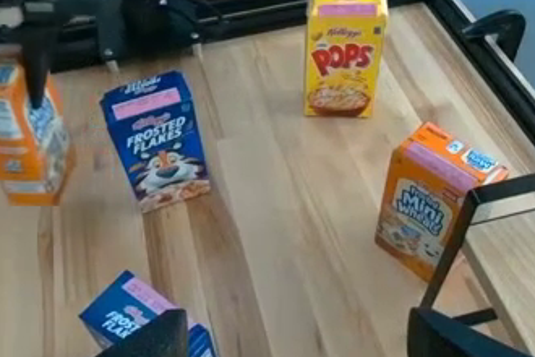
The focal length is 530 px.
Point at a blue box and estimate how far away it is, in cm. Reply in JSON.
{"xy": [149, 107], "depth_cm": 42.8}
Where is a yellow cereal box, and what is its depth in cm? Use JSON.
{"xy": [347, 18], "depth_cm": 49.1}
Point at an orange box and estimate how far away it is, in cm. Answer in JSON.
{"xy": [436, 167], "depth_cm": 37.1}
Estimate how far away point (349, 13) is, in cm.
48.7
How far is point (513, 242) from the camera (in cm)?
30.5
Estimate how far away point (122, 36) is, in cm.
65.3
